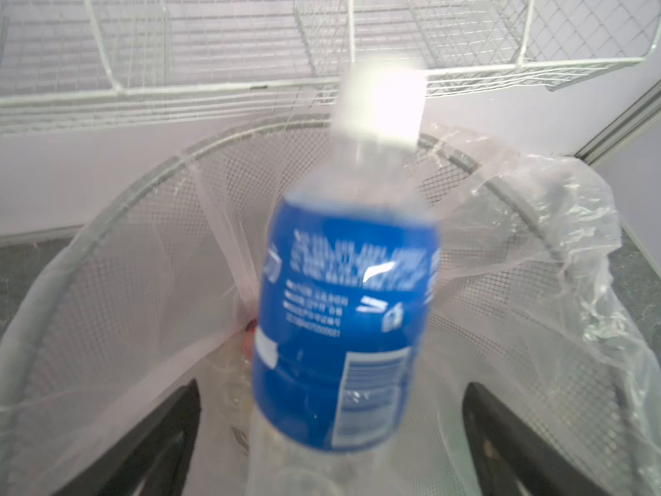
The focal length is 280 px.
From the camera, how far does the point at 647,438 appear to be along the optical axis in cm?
11.2

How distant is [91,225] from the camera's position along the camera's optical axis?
5.25 inches

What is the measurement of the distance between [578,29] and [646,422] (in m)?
0.473

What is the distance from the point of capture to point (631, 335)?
0.128 meters

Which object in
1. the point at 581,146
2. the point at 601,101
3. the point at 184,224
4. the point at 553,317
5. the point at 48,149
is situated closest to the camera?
the point at 553,317

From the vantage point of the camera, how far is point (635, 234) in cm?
53.5

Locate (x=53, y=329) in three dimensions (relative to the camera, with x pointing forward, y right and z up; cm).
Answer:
(11.7, -11.9, -3.3)

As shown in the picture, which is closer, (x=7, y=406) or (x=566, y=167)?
(x=7, y=406)

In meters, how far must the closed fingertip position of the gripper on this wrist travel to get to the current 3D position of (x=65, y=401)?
0.114

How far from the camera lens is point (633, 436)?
0.114 m

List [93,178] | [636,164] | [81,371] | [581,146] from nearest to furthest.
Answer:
[81,371] < [93,178] < [636,164] < [581,146]

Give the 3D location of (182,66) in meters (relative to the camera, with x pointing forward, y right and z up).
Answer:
(0.284, -0.154, 0.176)

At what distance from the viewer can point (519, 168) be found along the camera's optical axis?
15.2 cm

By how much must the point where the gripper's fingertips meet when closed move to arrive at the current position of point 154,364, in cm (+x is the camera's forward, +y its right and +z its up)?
(8.7, -11.2, -2.2)

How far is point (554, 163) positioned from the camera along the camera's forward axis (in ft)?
0.484

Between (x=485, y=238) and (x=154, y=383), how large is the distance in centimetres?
22.8

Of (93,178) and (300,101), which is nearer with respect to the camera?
(300,101)

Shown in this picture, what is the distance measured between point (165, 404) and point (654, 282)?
2.394 ft

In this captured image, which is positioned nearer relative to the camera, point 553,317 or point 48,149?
point 553,317

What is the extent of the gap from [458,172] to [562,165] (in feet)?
0.161

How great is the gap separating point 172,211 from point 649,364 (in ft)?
0.799

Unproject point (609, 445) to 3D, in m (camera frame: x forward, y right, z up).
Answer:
(0.119, 0.115, -0.077)

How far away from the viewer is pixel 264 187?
206 mm

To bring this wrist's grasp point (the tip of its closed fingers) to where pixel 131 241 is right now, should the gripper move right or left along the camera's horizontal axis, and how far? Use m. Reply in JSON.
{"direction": "left", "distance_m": 0.106}

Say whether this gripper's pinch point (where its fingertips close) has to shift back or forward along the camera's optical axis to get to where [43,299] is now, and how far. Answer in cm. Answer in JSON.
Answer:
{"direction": "forward", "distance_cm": 2.1}

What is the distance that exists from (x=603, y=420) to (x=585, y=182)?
0.339 feet

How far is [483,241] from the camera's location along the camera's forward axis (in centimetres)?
18.1
